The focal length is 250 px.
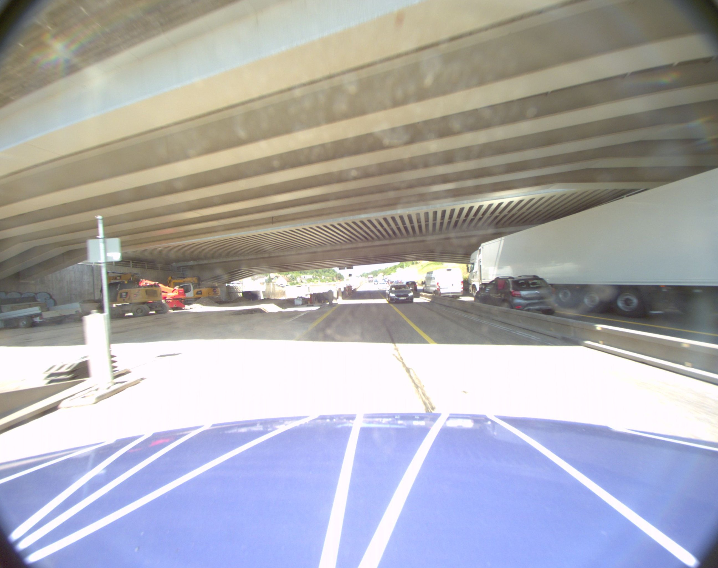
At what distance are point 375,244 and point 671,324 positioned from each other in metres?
28.4

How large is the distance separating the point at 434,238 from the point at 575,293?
22412 millimetres

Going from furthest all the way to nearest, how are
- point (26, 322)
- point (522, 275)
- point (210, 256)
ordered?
point (210, 256)
point (26, 322)
point (522, 275)

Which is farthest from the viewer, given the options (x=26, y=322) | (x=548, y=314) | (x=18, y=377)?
(x=26, y=322)

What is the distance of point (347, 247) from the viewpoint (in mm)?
35160

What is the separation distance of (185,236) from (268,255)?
69.2ft

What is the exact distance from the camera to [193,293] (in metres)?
32.9

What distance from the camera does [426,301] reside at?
64.6ft

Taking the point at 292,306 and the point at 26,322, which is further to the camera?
the point at 292,306

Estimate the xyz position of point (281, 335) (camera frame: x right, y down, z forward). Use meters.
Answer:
(-2.70, 1.66, 8.59)

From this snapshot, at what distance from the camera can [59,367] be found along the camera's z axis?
676 centimetres

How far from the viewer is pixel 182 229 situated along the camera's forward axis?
48.7 ft

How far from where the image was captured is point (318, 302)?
33.3 metres

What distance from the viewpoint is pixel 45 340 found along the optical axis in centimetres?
1285

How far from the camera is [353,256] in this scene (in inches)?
1439

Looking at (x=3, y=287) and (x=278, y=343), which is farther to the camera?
(x=3, y=287)

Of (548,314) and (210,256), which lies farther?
(210,256)

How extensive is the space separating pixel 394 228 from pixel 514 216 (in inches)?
442

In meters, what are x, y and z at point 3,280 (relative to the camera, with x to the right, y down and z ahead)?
(-29.49, -0.49, 20.81)

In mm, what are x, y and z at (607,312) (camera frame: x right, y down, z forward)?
(8982, 915, 9178)

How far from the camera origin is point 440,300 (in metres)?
16.2

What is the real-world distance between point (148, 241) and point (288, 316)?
13.6 metres

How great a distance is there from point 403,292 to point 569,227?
1061 centimetres
